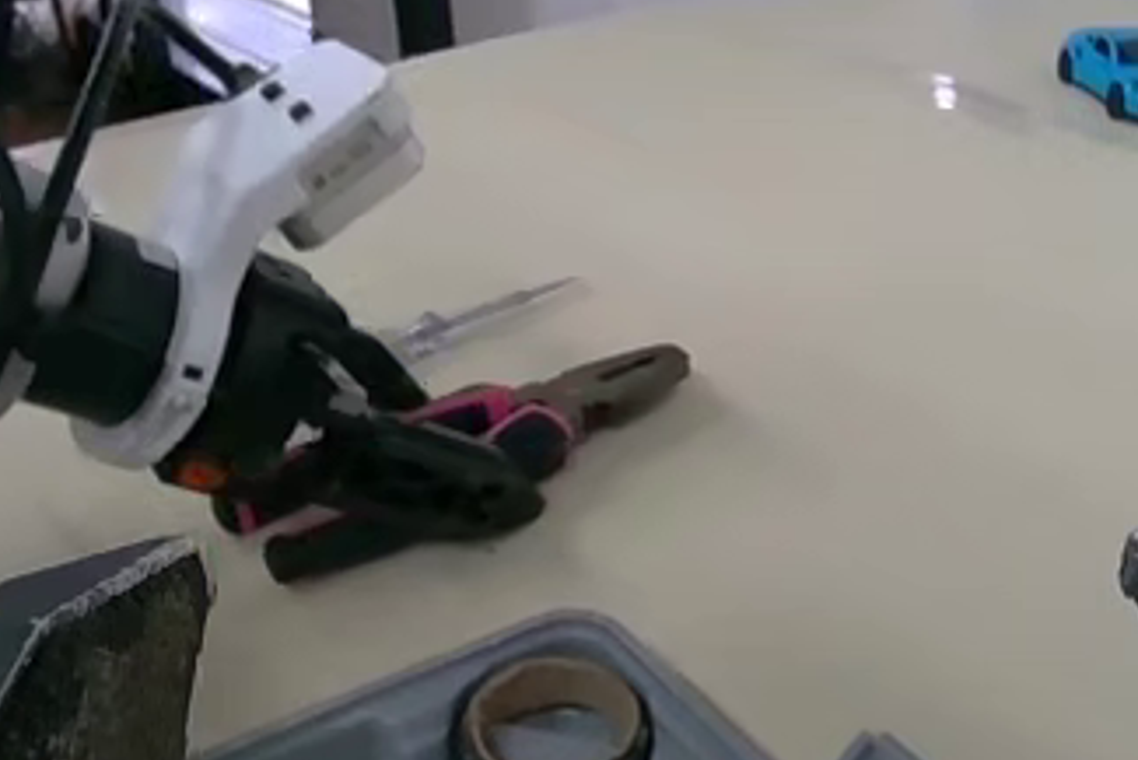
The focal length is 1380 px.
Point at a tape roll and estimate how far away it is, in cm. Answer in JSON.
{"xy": [530, 688], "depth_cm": 30.4}
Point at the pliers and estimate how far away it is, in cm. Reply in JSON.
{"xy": [530, 429], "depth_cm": 38.8}
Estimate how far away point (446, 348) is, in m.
0.47
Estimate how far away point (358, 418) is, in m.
0.35
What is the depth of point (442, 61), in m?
0.77
